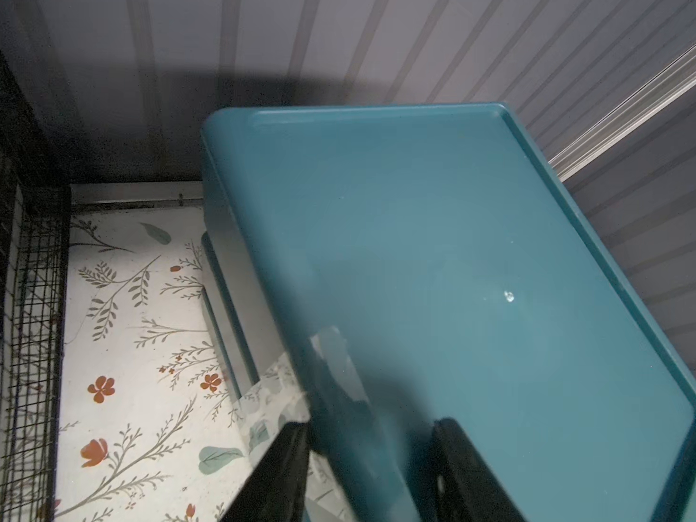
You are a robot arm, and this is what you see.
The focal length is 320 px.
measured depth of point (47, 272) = 0.26 m.
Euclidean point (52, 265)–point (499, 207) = 0.33 m.
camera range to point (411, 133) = 0.15 m.
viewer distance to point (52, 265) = 0.27 m.
